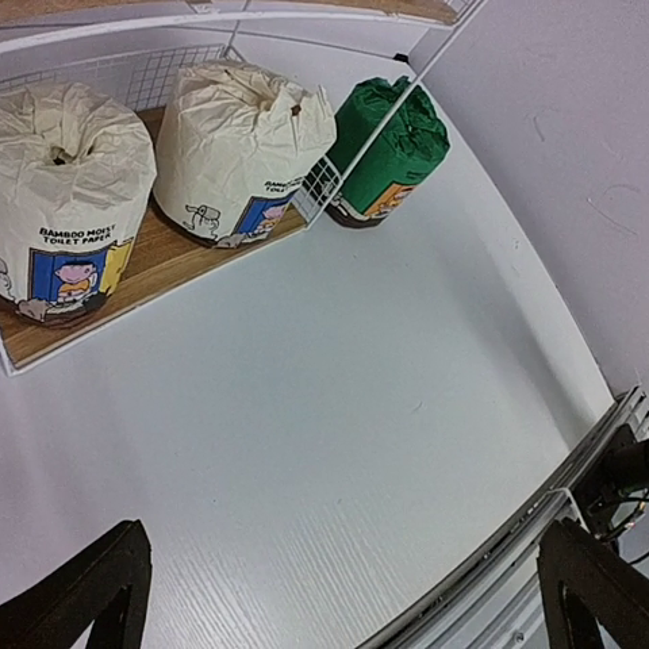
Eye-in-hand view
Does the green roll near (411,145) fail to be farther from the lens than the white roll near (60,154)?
No.
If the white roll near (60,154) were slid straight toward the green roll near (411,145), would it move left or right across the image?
Right.
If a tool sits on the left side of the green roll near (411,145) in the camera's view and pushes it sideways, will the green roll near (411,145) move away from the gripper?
Yes.
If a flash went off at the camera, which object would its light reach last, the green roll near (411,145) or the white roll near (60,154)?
The green roll.
